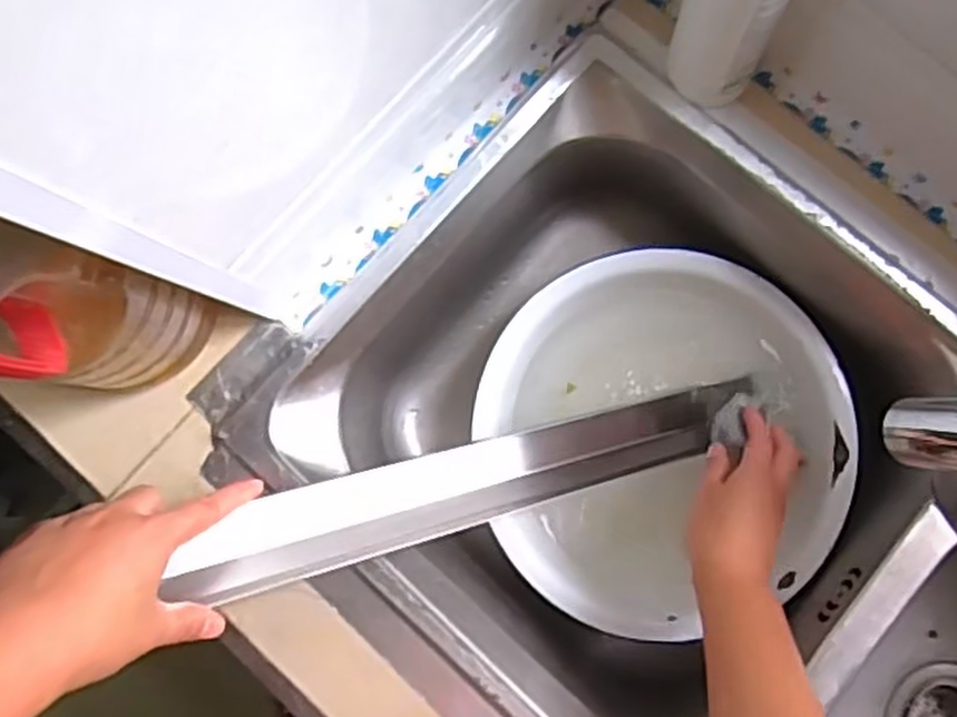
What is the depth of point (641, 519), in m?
0.628
